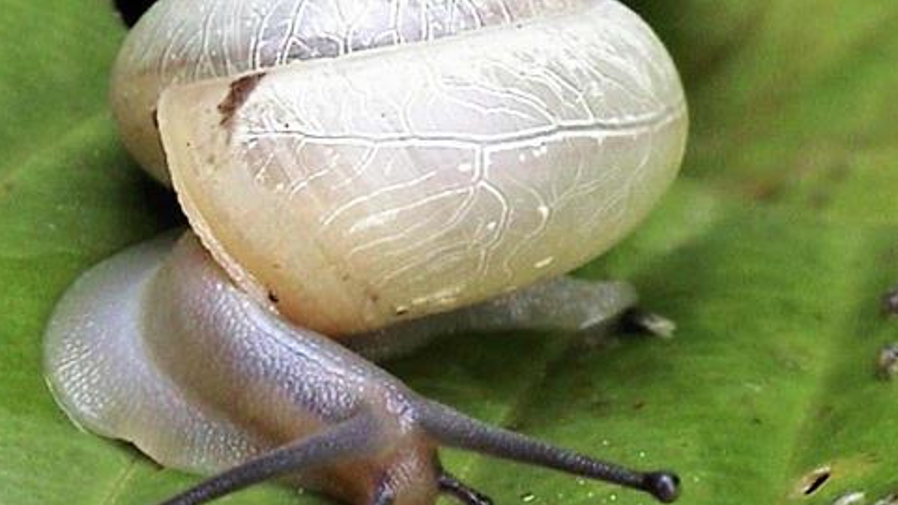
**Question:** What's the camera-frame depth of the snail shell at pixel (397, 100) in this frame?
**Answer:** 8.2cm

